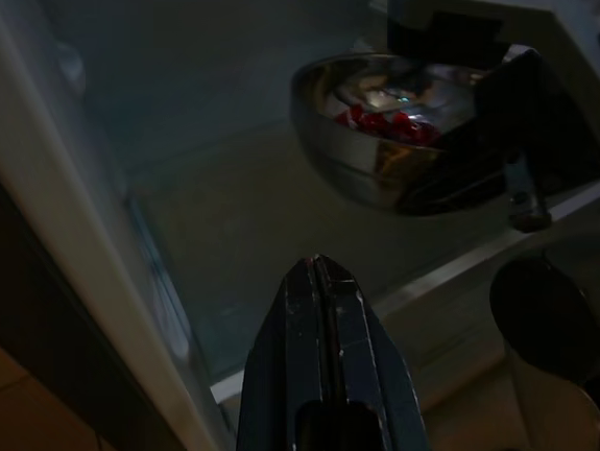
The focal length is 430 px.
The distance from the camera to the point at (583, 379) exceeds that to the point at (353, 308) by 21.1 centimetres.
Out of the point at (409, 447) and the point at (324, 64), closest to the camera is the point at (409, 447).
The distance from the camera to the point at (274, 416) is 6.7 centimetres.
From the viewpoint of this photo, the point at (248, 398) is 7.2 centimetres away.
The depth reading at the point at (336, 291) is 8.5 centimetres.
